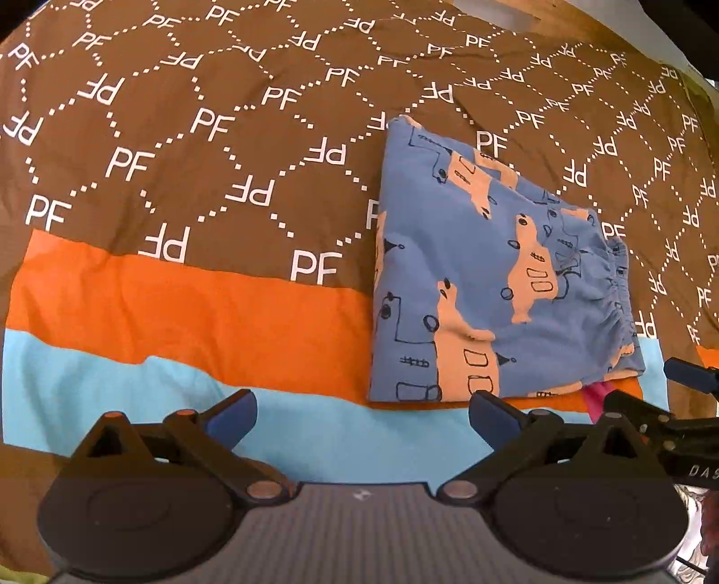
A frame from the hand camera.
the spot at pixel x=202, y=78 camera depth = 0.203 meters.
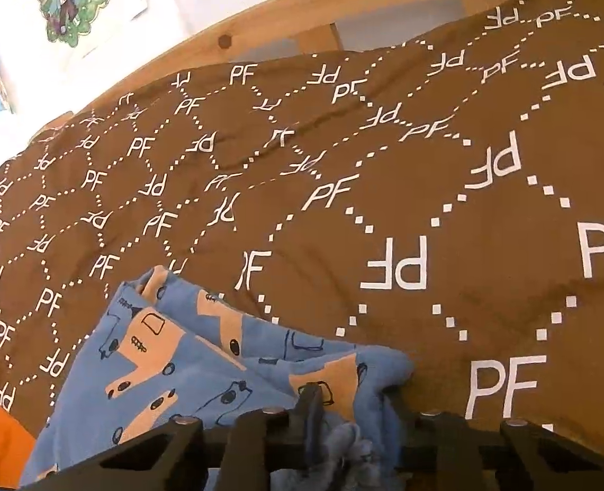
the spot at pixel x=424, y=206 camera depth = 0.191 meters.
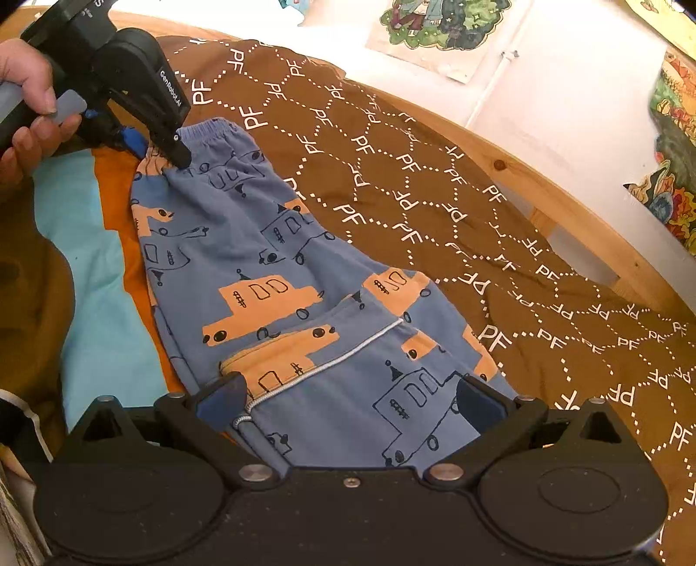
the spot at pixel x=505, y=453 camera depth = 0.061 meters.
